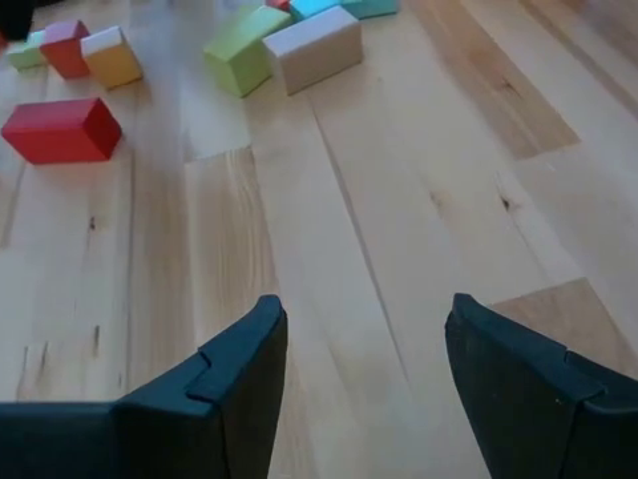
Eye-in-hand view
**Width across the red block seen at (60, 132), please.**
About 3.9 cm.

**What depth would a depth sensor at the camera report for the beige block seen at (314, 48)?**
About 27.8 cm.

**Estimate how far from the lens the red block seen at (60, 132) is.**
About 26.8 cm.

